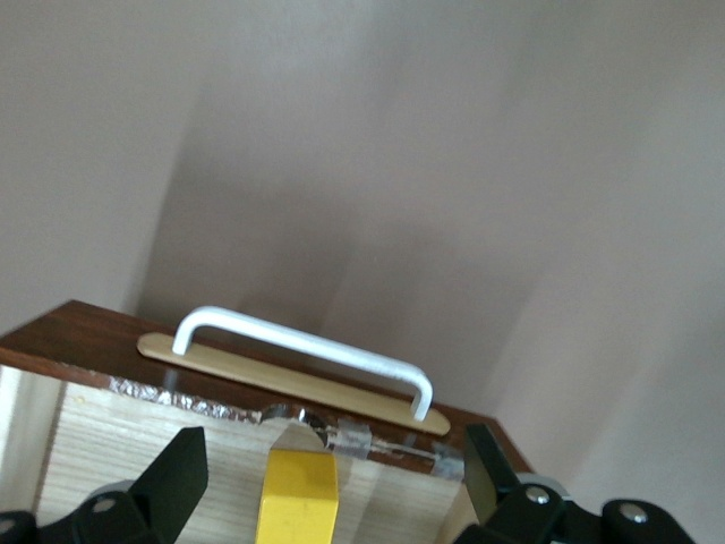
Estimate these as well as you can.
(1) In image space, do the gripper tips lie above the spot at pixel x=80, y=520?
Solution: Yes.
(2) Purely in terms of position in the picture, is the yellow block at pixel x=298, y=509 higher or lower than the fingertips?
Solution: Lower.
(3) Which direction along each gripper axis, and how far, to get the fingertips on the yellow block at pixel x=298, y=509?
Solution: 1.2 in to the left / 4.0 in down / 4.0 in forward.
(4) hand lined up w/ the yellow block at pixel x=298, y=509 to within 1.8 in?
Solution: No.
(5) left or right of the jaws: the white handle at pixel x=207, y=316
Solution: left
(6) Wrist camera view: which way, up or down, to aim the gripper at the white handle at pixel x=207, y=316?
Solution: up
